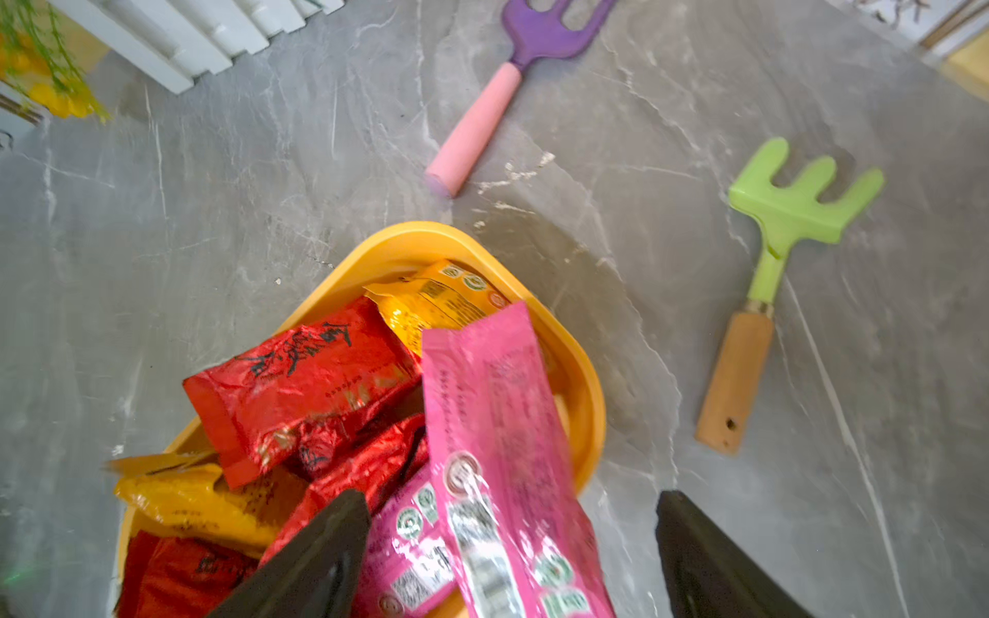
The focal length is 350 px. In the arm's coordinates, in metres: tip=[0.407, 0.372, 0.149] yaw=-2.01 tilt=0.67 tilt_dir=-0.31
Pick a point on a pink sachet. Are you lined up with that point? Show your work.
Pink sachet: pixel (519, 533)
Spot straight below the gripper: (513, 476)
Gap right in the picture ≈ 0.002 m
Gap up in the picture ≈ -0.017 m
Picture right, in the arm's axes = (cos(yaw), sin(yaw)) = (cos(-2.01), sin(-2.01)) = (-0.425, -0.905)
Picture up, in the arm's axes = (-sin(yaw), cos(yaw)) = (0.905, -0.425)
Move = gap right × picture right + gap up × picture up = 0.002 × (-0.425, -0.905) + (-0.017) × (0.905, -0.425) = (-0.016, 0.005) m
New position = tip + move = (0.407, 0.372) + (-0.016, 0.005) = (0.391, 0.377) m
Distance to move = √((-0.016)² + 0.005²) = 0.017 m
Lined up (within 0.02 m)? 0.017 < 0.02, so yes
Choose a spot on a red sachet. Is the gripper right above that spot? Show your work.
Red sachet: pixel (290, 400)
Spot straight below the gripper: (513, 476)
Gap right in the picture ≈ -0.106 m
Gap up in the picture ≈ 0.024 m
Picture right, in the arm's axes = (cos(yaw), sin(yaw)) = (cos(-2.01), sin(-2.01)) = (-0.425, -0.905)
Picture up, in the arm's axes = (-sin(yaw), cos(yaw)) = (0.905, -0.425)
Move = gap right × picture right + gap up × picture up = -0.106 × (-0.425, -0.905) + 0.024 × (0.905, -0.425) = (0.067, 0.086) m
New position = tip + move = (0.407, 0.372) + (0.067, 0.086) = (0.474, 0.458) m
Distance to move = √(0.067² + 0.086²) = 0.109 m
Lined up (within 0.02 m)? 0.109 ≥ 0.02, so no
